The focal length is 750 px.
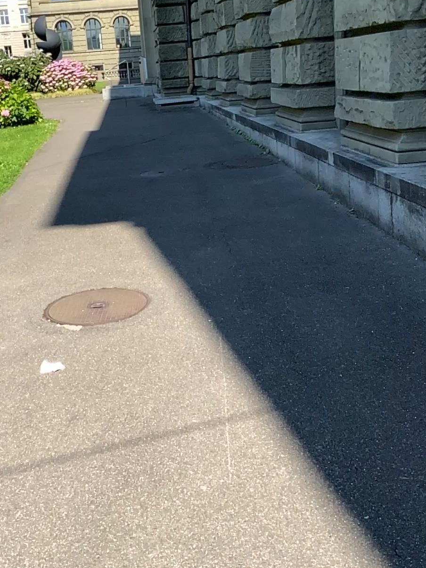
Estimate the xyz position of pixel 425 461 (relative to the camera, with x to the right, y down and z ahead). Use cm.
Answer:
(75, 62, 273)

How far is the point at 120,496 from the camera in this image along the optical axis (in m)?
2.71

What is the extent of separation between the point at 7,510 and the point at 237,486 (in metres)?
0.81

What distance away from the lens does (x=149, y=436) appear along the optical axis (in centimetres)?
311

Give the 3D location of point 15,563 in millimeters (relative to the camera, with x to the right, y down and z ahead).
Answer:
(-621, 876, 2392)

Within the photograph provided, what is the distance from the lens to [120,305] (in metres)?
4.68

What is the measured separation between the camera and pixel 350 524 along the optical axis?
2.43m

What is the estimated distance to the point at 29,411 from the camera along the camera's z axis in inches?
134

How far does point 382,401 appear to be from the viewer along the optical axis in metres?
3.20

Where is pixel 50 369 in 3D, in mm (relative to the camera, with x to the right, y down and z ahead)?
(-828, 436, 3830)

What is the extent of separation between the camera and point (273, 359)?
3735 mm

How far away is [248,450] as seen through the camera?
2945 millimetres

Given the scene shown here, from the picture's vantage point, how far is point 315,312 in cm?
425
